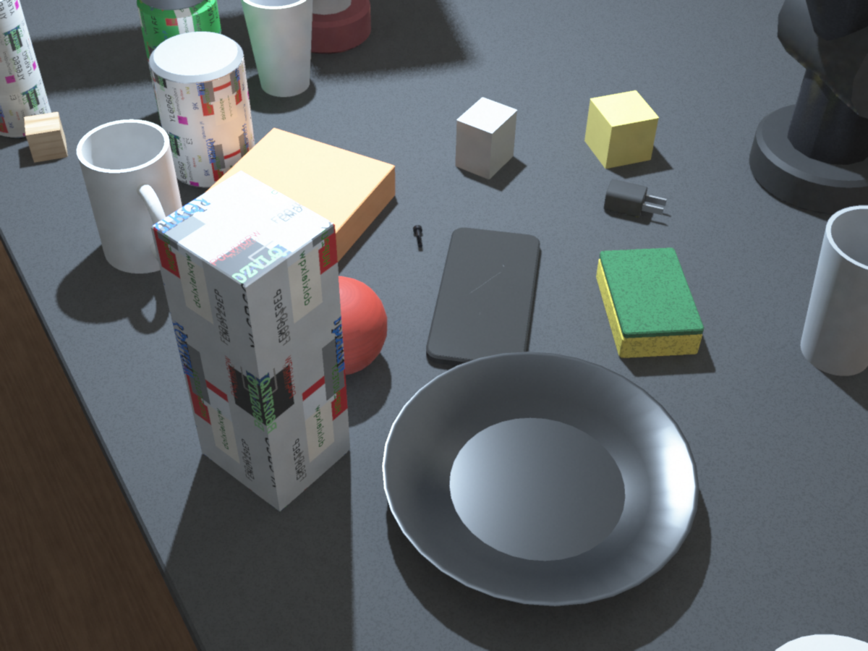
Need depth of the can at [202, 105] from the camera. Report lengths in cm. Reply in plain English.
The range from the camera to the can at [202, 105] is 83.5 centimeters.

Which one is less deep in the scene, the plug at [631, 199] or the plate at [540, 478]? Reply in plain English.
Between the plug at [631, 199] and the plate at [540, 478], the lens is nearest to the plate.

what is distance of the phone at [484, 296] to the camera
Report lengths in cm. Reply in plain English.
The phone at [484, 296] sits 79.6 centimeters from the camera.

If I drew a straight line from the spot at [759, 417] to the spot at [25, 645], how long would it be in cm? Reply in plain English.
Going straight from the spot at [759, 417] to the spot at [25, 645] covers 100.5 centimeters.

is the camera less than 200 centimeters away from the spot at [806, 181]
Yes

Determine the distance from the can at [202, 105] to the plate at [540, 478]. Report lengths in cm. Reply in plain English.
distance from the can at [202, 105] to the plate at [540, 478] is roughly 40.1 centimeters

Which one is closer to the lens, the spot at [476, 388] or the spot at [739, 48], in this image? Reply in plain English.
Of the spot at [739, 48] and the spot at [476, 388], the one nearer the lens is the spot at [476, 388].

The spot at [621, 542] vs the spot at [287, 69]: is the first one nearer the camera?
Yes

